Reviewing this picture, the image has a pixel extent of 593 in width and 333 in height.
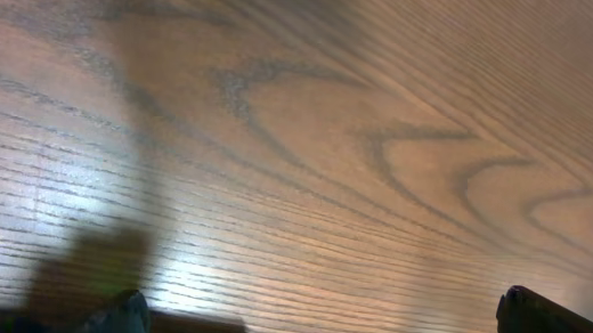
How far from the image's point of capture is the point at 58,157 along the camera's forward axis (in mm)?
208

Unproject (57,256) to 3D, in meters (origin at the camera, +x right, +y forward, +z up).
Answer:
(-0.134, 0.216, -0.051)

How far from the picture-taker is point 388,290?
0.302 metres

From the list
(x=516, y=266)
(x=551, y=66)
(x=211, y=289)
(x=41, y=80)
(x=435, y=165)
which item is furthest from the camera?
(x=516, y=266)

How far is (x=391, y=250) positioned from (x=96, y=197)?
213 mm

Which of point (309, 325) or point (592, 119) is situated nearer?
point (309, 325)

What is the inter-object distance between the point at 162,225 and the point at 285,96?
0.367ft

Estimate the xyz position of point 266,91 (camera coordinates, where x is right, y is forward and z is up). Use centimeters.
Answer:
(-1.9, 24.1, 4.8)

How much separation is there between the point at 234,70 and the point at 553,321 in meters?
0.206

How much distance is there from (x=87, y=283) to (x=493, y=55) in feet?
1.112

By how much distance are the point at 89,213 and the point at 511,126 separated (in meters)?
0.335

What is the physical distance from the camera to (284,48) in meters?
0.240

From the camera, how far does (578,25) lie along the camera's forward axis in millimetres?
331

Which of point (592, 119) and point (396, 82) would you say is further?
point (592, 119)

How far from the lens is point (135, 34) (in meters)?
0.211

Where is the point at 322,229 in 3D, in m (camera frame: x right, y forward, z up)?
(0.019, 0.271, -0.047)

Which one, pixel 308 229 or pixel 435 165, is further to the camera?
pixel 435 165

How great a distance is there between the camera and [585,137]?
36.1 cm

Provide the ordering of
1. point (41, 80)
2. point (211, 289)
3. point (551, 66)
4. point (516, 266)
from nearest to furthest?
point (41, 80) → point (211, 289) → point (551, 66) → point (516, 266)

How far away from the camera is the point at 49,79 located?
202 mm

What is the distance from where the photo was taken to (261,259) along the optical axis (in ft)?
0.847

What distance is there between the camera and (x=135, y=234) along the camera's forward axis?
22.8 centimetres

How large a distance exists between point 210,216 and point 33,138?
4.01 inches
